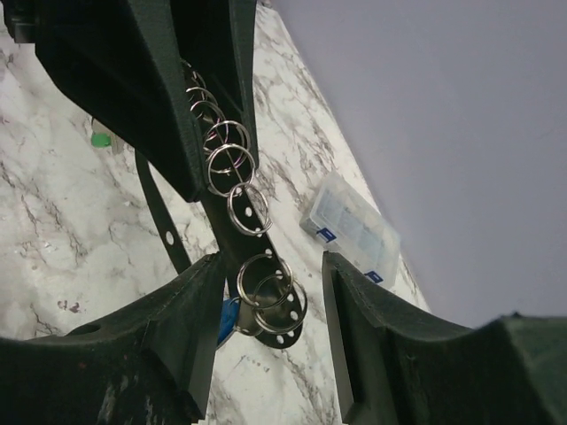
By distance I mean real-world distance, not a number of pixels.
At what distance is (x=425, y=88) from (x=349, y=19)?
0.816 ft

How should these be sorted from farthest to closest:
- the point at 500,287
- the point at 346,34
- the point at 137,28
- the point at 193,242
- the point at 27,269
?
the point at 346,34, the point at 500,287, the point at 193,242, the point at 27,269, the point at 137,28

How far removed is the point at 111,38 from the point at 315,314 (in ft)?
1.531

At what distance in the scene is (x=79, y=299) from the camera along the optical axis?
0.342 metres

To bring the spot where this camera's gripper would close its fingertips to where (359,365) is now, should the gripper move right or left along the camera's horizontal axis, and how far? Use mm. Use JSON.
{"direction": "right", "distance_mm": 23}

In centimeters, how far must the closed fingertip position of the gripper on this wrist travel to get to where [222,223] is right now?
2.7

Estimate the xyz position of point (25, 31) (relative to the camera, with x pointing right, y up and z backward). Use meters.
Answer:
(-0.100, 0.070, -0.131)

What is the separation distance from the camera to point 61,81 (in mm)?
138

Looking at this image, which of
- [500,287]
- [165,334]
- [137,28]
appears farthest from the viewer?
[500,287]

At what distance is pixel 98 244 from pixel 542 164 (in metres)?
0.665

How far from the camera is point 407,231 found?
75.0 centimetres

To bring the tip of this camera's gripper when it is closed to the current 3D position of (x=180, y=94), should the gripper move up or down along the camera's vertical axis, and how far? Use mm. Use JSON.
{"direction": "up", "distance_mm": 63}

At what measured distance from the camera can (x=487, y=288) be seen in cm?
65.4

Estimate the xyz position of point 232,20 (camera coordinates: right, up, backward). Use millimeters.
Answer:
(-21, 77, -137)

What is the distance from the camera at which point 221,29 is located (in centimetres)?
14.0

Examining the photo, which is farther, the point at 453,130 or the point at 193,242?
the point at 453,130

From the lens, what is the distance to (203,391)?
0.111 m

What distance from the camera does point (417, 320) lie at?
74 mm

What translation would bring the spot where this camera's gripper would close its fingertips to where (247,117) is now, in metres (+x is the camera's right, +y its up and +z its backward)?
(-0.011, 0.062, -0.003)

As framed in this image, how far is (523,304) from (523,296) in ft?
0.049

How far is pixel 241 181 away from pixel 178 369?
0.084 metres

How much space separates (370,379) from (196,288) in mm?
57

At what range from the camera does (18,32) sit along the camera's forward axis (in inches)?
5.13

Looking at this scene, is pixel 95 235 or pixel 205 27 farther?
pixel 95 235

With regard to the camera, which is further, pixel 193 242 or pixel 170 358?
pixel 193 242

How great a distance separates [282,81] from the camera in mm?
754

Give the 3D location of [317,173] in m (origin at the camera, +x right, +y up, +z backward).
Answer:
(0.062, 0.081, -0.687)
